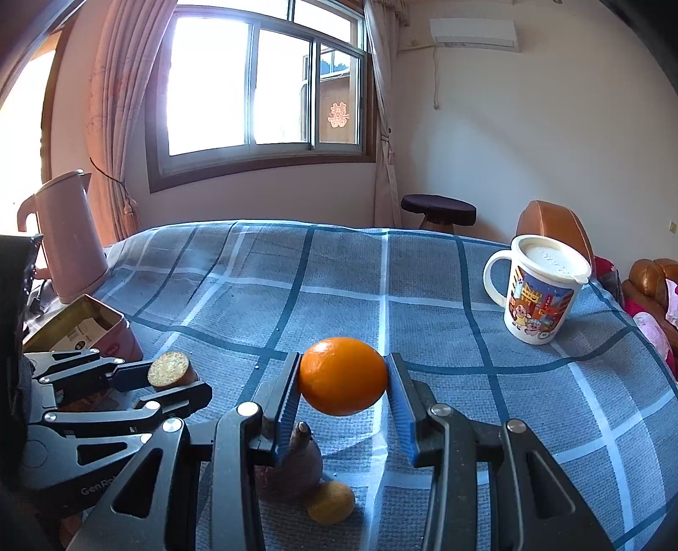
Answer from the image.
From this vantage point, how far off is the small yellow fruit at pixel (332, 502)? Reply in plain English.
10 cm.

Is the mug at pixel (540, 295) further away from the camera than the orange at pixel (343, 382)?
yes

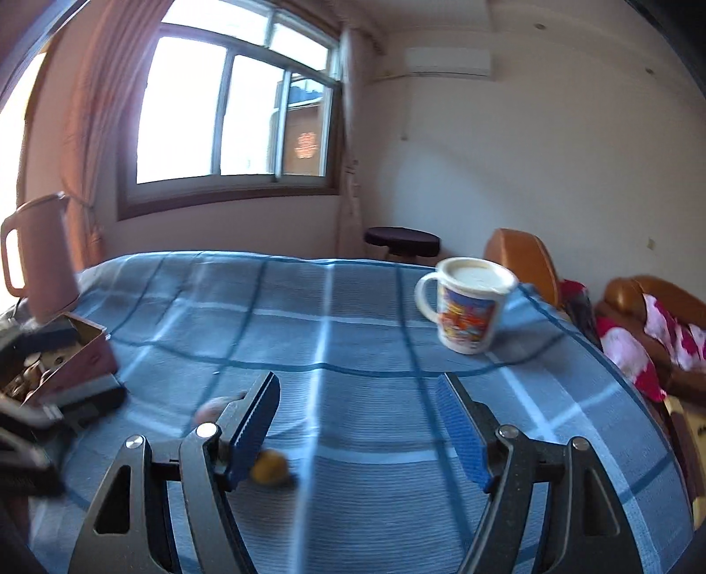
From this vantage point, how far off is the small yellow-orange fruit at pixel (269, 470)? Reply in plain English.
14 cm.

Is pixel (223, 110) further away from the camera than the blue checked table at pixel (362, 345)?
yes

